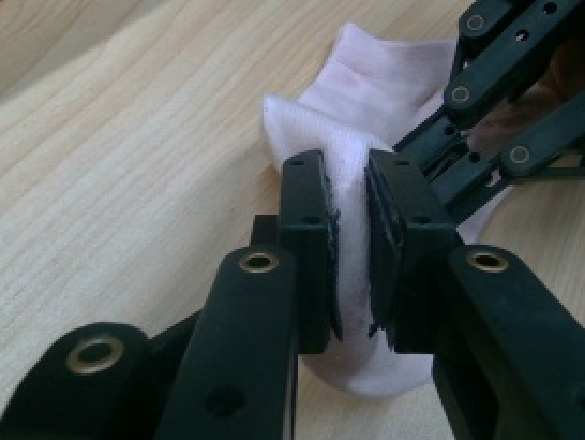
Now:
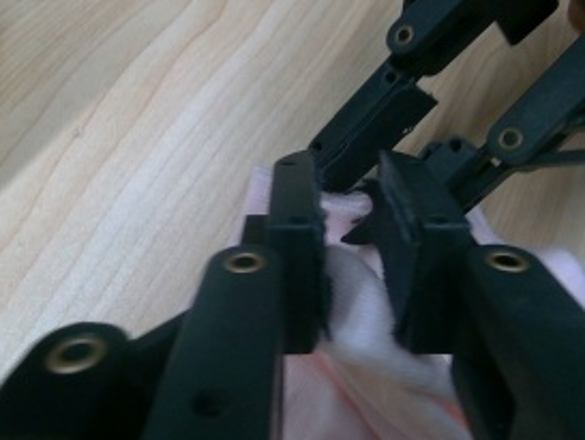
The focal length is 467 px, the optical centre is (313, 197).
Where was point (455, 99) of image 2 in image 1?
hidden
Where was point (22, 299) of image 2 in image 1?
[162, 82]
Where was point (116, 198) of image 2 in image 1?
[226, 38]
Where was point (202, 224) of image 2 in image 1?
[288, 63]
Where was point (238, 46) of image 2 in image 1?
out of view
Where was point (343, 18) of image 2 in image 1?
out of view
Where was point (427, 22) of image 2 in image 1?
moved
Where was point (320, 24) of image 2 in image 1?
out of view
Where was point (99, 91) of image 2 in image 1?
out of view
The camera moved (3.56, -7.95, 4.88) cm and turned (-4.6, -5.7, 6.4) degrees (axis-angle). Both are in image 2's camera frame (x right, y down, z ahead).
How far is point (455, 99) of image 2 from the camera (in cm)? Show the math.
Match in image 1: hidden, so can't triangulate
Depth ~ 17.5 cm
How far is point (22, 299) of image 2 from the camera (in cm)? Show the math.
Match in image 1: (162, 82)
Lens distortion: small
Corrected for the turn = (162, 82) rotated by (4.6, 5.7, -6.4) degrees = (195, 60)
Disparity in y = 60 - 299 = -239 px
Pixels from centre = 60 - 197 = -137 px
Depth = (focal length * move down - pixels from centre * move ahead) / disparity = (467 * (-7.95) - (-137) * 4.88) / (-239) = (-3712.65 - (-668.56)) / (-239) = -3044.09 / (-239) = 12.7 cm
